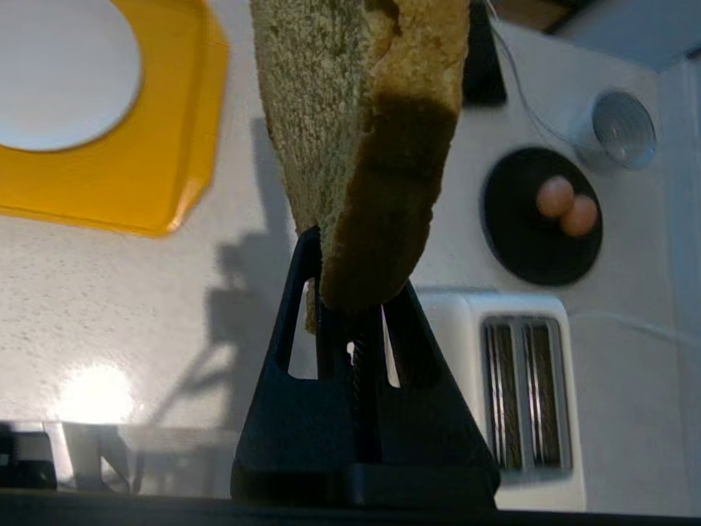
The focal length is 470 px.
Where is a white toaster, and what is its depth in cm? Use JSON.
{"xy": [521, 387], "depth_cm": 42.3}
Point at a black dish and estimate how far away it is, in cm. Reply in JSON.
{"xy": [514, 240], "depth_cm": 59.1}
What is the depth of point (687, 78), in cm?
73.7
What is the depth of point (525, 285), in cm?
59.3
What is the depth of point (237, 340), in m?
0.509
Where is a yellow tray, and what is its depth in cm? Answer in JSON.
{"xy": [46, 183], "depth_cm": 47.2}
